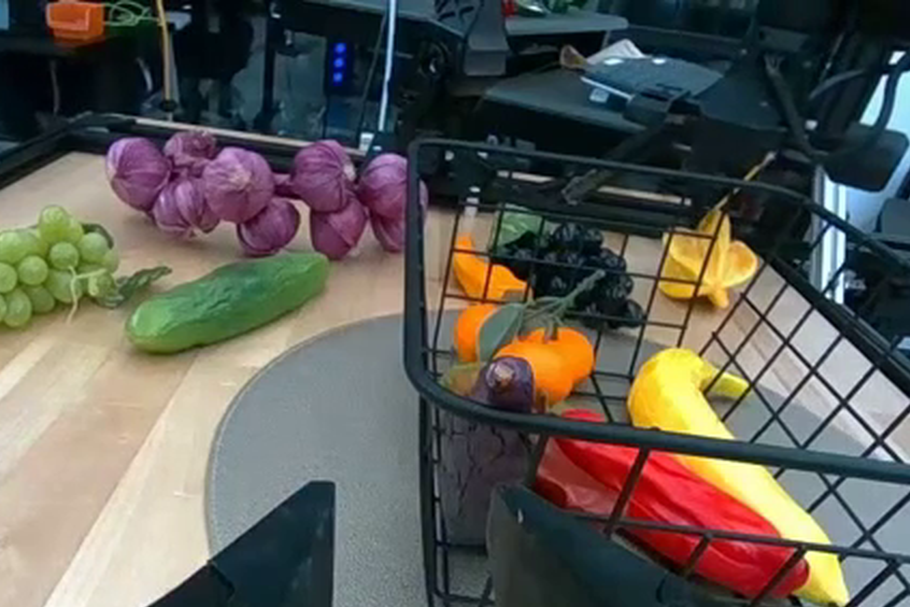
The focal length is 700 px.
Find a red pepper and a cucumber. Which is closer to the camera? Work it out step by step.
Red pepper: at (678, 498), depth ≈ 28.3 cm
Cucumber: at (214, 308), depth ≈ 42.1 cm
Depths: 28.3 < 42.1
Closer: red pepper
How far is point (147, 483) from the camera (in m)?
0.329
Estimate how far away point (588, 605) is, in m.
0.070
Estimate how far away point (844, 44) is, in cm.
45.9
